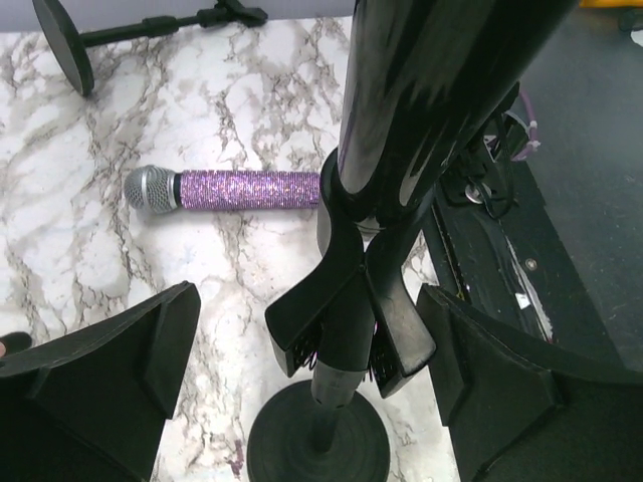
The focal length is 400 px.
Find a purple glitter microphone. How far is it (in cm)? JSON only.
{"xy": [240, 189], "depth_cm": 40.0}
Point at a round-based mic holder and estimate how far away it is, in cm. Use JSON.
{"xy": [316, 442], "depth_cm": 29.4}
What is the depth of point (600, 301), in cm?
39.3
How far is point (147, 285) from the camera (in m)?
0.380
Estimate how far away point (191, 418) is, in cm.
32.6
